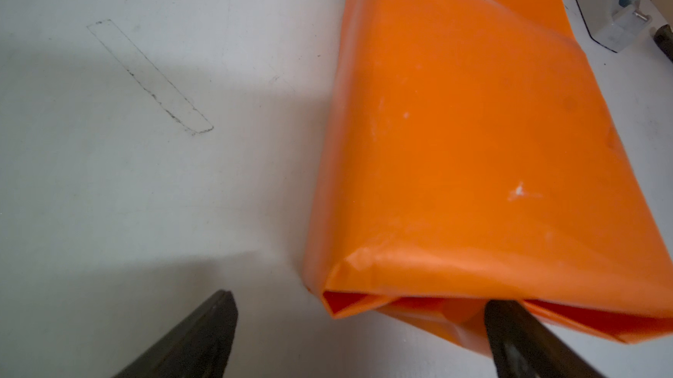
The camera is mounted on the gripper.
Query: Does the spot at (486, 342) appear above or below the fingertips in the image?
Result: In the image, the spot at (486, 342) is below the fingertips.
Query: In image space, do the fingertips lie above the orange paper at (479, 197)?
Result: No.
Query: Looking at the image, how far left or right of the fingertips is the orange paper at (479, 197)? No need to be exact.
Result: 4 centimeters right, roughly.
